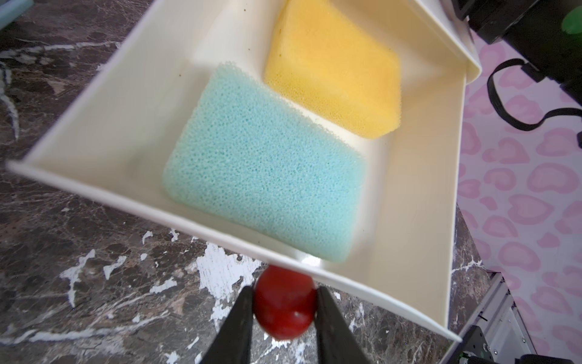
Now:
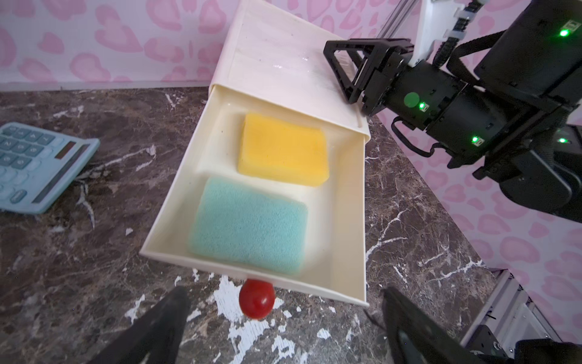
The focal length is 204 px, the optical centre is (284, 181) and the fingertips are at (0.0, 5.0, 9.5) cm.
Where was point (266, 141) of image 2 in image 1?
[320, 37]
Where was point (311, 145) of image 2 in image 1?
[382, 70]
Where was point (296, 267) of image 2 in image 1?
[342, 252]
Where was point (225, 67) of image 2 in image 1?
out of view
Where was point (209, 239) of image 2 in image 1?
[209, 178]
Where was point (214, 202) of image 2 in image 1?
[225, 111]
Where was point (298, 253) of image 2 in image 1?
[346, 231]
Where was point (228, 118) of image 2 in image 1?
out of view
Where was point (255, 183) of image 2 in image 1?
[290, 103]
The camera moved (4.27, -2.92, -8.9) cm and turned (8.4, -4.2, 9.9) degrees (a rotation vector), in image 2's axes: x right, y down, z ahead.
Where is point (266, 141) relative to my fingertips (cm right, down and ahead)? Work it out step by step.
Match in image 1: (320, 37)
Lens distortion: small
Corrected for the turn = (320, 37) rotated by (-8.4, 4.2, -9.9) degrees = (311, 72)
Parallax in y = 72 - 141 = -69 px
Pixels from centre = 72 - 181 = -109 px
Depth = (focal length · move down - pixels from centre · move ahead) / parallax = (204 · (-2.92) - (-109) · (-8.9)) / (-69) = (-595.68 - 970.1) / (-69) = -1565.78 / (-69) = 22.7 cm
Right of the camera ≈ -2.0 cm
Down from the camera ≈ -4.2 cm
From the fingertips = (right, down, depth) - fingertips = (-2.0, -4.2, 22.7) - (0.0, 5.0, 9.5) = (-2.0, -9.2, 13.2) cm
Would closing now pinch that exact spot? no
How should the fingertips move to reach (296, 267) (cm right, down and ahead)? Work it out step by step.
Match in image 1: (342, 252)
Lens distortion: small
Corrected for the turn = (342, 252) rotated by (-8.4, 4.2, -9.9) degrees = (378, 276)
Parallax in x = 378 - 296 = 82 px
Pixels from centre = 378 - 284 = 94 px
Depth = (focal length · move right - pixels from centre · move ahead) / parallax = (204 · 4.27 - 94 · (-8.9)) / 82 = (871.08 - (-836.6)) / 82 = 1707.68 / 82 = 20.8 cm
Right of the camera ≈ 1.3 cm
Down from the camera ≈ 8.2 cm
From the fingertips = (right, down, depth) - fingertips = (1.3, 8.2, 20.8) - (0.0, 5.0, 9.5) = (1.3, 3.2, 11.3) cm
Would closing now pinch that exact spot? no
